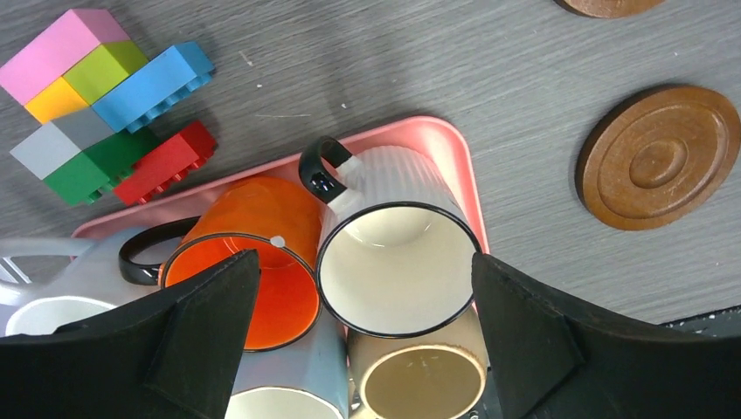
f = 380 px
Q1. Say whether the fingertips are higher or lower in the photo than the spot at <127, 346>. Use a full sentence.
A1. In the photo, the fingertips appear higher than the spot at <127, 346>.

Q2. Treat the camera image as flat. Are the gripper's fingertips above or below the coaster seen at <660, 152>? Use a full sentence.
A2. In the camera image, the gripper's fingertips are below the coaster seen at <660, 152>.

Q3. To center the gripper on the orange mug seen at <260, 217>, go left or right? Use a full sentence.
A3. The orange mug seen at <260, 217> is positioned to the gripper's left.

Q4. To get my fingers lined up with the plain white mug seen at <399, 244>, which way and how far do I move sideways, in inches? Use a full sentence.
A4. Laterally, the plain white mug seen at <399, 244> lies away from the gripper tips by 1.0 inches to the right.

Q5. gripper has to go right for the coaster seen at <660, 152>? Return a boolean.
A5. True

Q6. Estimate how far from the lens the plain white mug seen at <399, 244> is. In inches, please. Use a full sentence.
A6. From the viewpoint of this photo, the plain white mug seen at <399, 244> is 11.6 inches away.

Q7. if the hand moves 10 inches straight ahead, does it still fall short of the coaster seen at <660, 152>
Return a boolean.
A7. False

